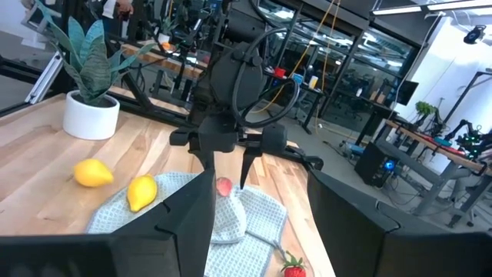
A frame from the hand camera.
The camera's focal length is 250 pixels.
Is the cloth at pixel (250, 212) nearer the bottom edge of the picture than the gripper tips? Yes
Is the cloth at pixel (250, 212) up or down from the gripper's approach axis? Down
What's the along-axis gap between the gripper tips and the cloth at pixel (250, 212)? Around 12.1 in
